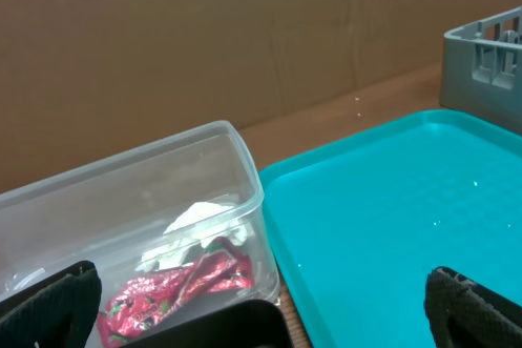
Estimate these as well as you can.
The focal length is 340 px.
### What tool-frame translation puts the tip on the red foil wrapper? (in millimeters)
left: 90, down: 159, forward: 142

